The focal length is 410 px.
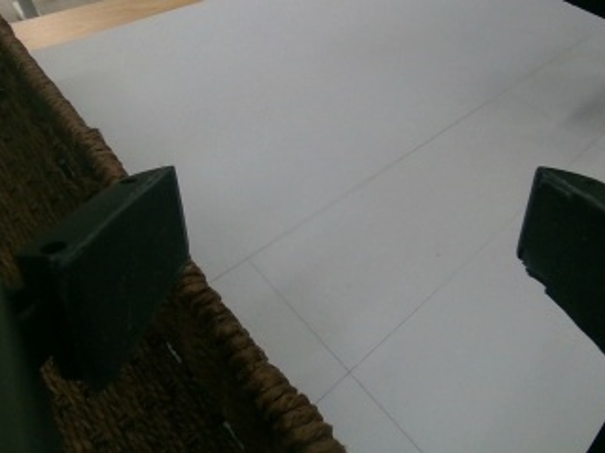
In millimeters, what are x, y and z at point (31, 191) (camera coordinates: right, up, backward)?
(-175, 23, -271)

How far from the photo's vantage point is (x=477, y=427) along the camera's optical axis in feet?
0.66

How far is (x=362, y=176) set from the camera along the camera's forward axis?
0.30 metres

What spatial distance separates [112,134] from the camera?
0.31m

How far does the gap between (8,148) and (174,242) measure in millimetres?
271

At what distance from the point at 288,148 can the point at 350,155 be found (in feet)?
0.16

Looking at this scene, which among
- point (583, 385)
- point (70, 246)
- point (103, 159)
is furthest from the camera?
point (583, 385)

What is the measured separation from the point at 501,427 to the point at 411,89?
0.29m

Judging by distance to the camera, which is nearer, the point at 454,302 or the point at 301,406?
the point at 301,406

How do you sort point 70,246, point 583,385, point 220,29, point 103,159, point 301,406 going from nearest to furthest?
point 70,246 < point 301,406 < point 103,159 < point 583,385 < point 220,29

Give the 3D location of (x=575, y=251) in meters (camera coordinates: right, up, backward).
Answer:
(0.054, -0.005, -0.078)

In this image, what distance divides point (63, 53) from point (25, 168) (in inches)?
5.96

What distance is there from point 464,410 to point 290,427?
15.2cm

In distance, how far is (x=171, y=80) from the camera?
1.181 ft

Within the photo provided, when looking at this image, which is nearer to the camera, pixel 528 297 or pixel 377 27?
pixel 528 297

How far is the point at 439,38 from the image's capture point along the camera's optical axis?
0.43m

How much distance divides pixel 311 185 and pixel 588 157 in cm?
24.1

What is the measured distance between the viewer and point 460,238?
0.27 meters

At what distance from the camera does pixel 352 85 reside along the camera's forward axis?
37.1cm

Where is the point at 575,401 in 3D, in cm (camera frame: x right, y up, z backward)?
(14.6, -9.3, -21.0)

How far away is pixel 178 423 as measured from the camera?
192 millimetres

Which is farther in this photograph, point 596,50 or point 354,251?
point 596,50

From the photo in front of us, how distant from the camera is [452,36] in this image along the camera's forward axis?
437mm
